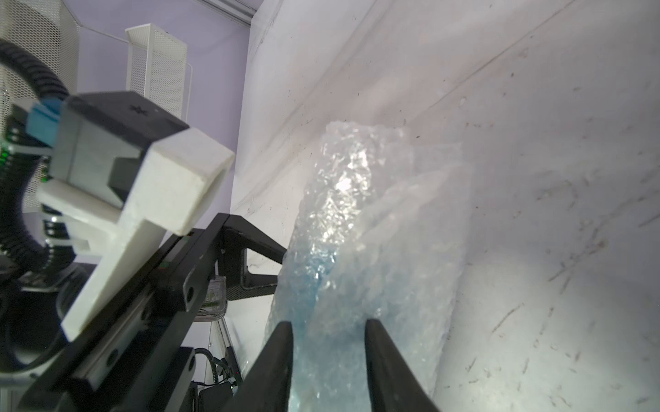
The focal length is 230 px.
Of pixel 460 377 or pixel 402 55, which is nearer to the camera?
pixel 460 377

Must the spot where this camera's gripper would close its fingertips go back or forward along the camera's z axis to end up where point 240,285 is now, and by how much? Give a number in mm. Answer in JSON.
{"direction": "forward", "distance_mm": 93}

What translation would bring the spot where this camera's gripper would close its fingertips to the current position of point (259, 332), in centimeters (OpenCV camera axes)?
(-11.3, 15.4, 29.4)

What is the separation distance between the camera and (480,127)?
5.32 inches

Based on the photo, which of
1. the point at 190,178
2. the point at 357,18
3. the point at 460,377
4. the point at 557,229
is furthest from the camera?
the point at 357,18

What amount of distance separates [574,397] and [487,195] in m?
0.09

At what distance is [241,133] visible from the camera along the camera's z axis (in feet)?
1.93

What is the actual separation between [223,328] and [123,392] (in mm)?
560

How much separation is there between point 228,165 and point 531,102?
0.15 meters

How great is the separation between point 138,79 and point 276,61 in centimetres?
32.0

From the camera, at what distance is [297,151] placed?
0.32 m

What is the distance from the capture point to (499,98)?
129 millimetres

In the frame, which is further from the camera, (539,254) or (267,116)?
(267,116)

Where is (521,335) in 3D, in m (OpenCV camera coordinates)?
(0.096, 0.061, 0.113)

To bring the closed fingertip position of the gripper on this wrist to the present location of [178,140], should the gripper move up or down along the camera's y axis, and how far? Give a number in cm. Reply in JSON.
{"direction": "up", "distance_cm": 7.2}

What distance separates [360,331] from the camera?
118 millimetres

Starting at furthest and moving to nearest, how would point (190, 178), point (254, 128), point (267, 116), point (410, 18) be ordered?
point (254, 128)
point (267, 116)
point (410, 18)
point (190, 178)

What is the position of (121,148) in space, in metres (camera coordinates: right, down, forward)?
(-0.070, -0.017, 0.079)

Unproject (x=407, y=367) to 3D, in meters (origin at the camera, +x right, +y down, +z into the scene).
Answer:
(0.025, 0.047, 0.070)

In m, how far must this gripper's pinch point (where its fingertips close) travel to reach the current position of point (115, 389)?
0.09

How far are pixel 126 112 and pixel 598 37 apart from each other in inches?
7.59

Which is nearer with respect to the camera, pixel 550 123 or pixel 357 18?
pixel 550 123

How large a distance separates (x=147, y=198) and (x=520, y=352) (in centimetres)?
17.7

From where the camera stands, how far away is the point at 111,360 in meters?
0.10

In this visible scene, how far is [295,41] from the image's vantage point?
14.23 inches

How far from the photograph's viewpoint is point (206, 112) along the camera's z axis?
23.61 inches

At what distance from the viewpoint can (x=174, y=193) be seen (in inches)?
3.33
